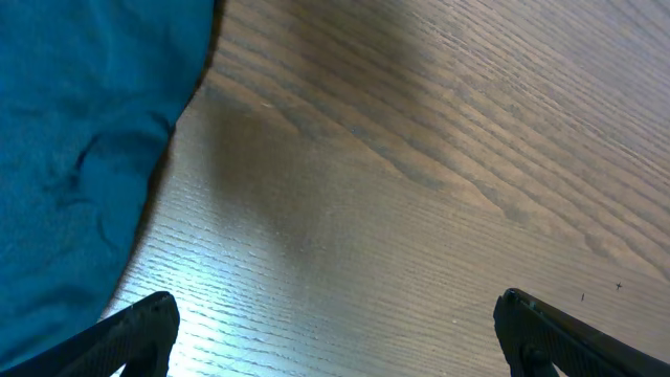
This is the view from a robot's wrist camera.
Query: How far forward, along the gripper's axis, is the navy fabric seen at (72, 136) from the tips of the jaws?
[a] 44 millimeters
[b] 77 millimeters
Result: [b] 77 millimeters
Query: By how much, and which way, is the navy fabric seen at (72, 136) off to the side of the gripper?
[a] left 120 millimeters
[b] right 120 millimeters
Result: [a] left 120 millimeters
